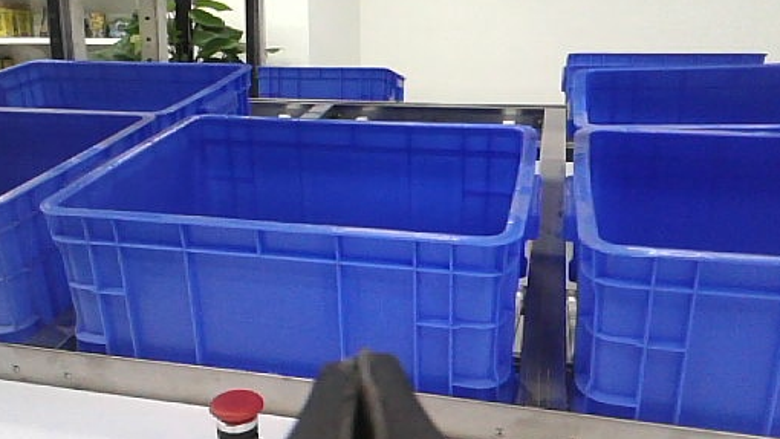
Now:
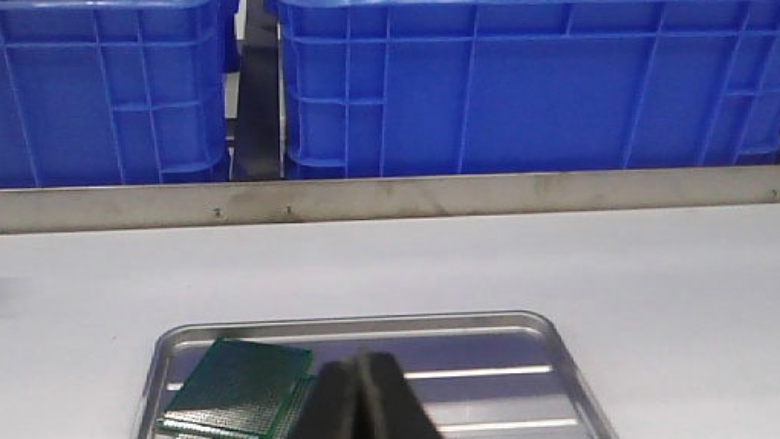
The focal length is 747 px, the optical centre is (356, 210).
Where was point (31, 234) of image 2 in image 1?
hidden
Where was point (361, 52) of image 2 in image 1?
[665, 299]
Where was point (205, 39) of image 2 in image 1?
[509, 269]
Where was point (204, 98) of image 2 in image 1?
[499, 321]
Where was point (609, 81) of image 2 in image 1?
out of view
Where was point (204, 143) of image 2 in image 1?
[494, 362]
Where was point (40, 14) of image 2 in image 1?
[371, 241]
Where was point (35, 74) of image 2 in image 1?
[358, 287]
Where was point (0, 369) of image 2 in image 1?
out of view
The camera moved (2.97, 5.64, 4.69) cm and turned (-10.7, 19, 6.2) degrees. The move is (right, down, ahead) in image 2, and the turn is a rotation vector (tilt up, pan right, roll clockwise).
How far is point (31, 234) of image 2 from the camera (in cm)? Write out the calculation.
Same point in image 1: hidden, so can't triangulate
Estimated depth ≈ 57.7 cm
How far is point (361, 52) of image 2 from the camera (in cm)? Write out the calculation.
Same point in image 1: (665, 299)
Lens distortion: small
With the camera's turn undone = (665, 299) rotated by (10.7, -19, -6.2) degrees = (401, 138)
Shift in y = 138 - 52 = 86 px
Pixels from centre = 138 - 210 = -72 px
Depth = (focal length × move down - pixels from centre × move ahead) / shift = (747 × 5.64 - (-72) × 4.69) / 86 = (4213.08 - (-337.68)) / 86 = 4550.76 / 86 = 52.9 cm
